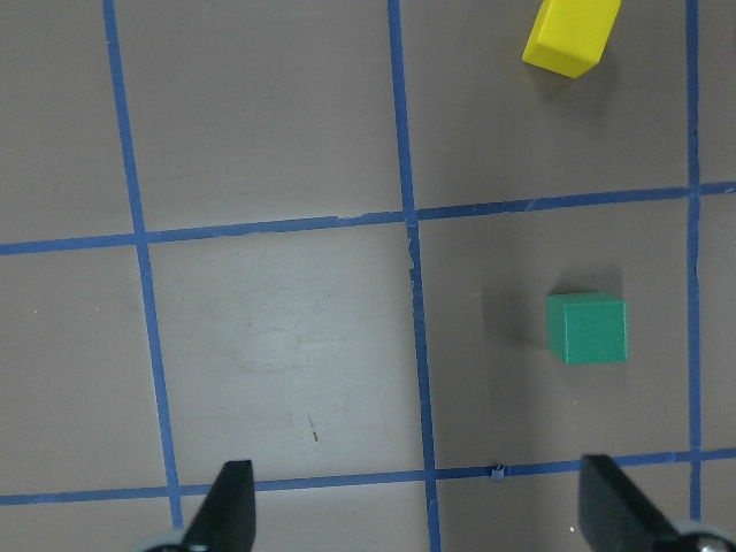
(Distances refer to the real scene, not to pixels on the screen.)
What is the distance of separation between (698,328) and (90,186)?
0.55m

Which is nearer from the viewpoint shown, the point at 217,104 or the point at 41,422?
the point at 217,104

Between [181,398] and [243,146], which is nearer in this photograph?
[243,146]

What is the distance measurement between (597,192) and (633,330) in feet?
0.41

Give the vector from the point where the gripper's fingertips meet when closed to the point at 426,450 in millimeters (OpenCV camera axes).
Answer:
(38, 99, 326)

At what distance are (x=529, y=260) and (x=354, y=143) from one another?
7.14 inches

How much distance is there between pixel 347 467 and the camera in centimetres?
49.1

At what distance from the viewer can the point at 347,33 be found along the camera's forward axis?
0.44m

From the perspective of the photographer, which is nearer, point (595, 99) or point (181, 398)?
point (595, 99)

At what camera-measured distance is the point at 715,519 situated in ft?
1.59

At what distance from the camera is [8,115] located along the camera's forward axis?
0.46 meters

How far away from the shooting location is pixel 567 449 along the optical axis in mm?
482

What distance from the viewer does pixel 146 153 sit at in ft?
1.51

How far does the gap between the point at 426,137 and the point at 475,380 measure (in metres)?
0.22

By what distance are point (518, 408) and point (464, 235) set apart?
16.4 cm

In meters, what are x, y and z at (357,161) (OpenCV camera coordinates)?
(-0.012, -0.100, 0.457)

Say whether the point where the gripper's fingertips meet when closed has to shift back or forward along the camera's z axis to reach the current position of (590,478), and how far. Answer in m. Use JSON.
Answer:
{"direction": "back", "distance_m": 0.023}

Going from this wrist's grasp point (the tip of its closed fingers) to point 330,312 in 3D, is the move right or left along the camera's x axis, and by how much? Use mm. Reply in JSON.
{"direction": "left", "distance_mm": 48}

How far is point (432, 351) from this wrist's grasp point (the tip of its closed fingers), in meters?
0.32

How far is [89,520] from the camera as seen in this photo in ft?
1.66

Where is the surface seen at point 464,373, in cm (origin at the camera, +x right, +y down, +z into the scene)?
(8.3, 8.5, 47.7)

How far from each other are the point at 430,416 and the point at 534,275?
15.6 centimetres

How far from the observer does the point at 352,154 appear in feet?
1.50

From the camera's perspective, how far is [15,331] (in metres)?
0.48

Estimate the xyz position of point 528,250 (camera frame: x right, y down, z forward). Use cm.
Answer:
(13.6, -2.4, 46.1)
